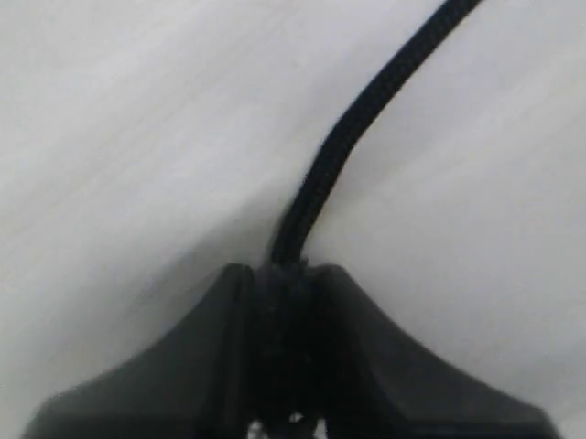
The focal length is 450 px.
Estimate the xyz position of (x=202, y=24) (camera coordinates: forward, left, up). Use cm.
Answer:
(12.2, 2.4, 4.7)

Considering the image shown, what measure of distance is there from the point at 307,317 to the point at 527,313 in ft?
0.211

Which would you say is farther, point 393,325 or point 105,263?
point 105,263

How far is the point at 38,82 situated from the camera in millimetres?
127

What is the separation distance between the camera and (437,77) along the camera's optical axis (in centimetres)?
12.0

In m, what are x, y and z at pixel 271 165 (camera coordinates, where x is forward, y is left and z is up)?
(0.127, 0.006, 0.010)

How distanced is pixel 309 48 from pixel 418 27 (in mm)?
29

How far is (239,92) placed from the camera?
12.4cm

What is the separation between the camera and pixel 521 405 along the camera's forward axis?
0.058 m

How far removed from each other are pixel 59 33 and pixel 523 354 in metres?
0.159

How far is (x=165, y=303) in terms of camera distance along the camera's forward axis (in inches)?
5.29

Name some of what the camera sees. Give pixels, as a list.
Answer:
- cord (366,110)

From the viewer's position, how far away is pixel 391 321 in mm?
86

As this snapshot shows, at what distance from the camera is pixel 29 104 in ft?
0.422

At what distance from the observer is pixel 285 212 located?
128mm

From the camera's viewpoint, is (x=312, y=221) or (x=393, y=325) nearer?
(x=393, y=325)

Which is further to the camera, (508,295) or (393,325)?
(508,295)

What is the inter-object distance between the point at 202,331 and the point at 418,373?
1.47 inches
